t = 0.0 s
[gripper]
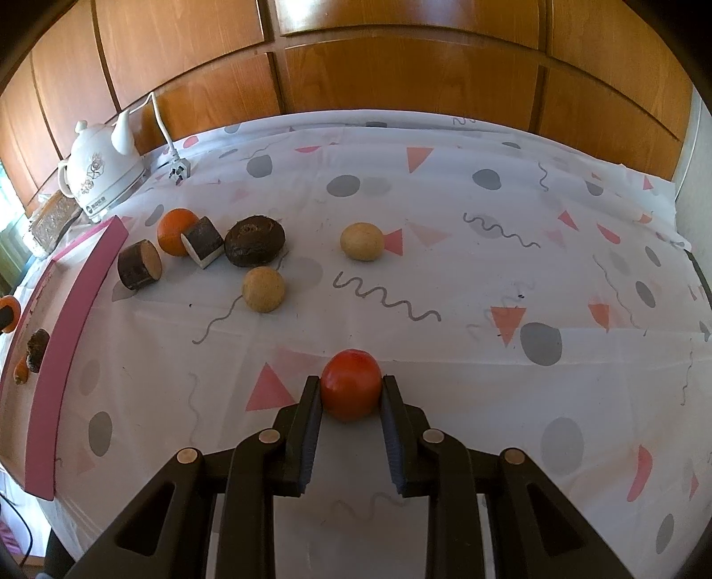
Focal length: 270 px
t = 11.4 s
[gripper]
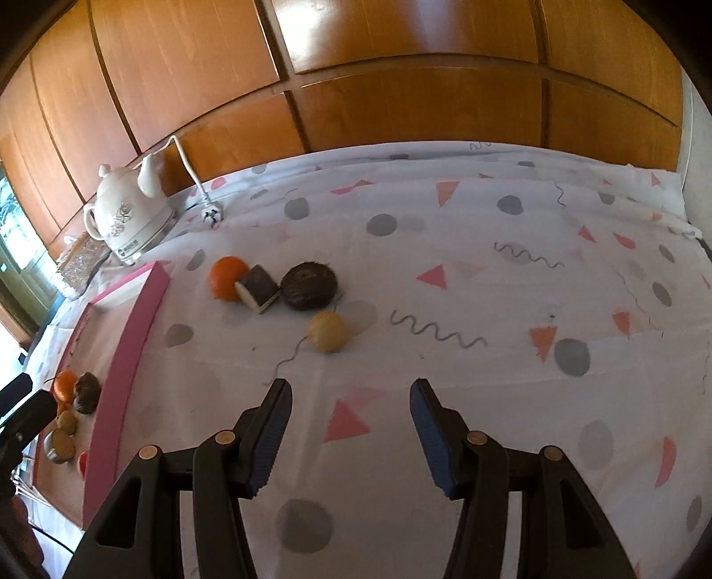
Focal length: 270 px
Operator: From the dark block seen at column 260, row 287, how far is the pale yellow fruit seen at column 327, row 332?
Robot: 66 mm
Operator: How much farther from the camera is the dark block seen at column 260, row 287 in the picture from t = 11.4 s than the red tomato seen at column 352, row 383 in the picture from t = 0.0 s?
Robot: 87 mm
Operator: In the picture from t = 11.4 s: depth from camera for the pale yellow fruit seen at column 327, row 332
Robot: 166 mm
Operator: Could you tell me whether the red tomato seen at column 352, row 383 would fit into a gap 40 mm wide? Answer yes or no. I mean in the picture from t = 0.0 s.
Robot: yes
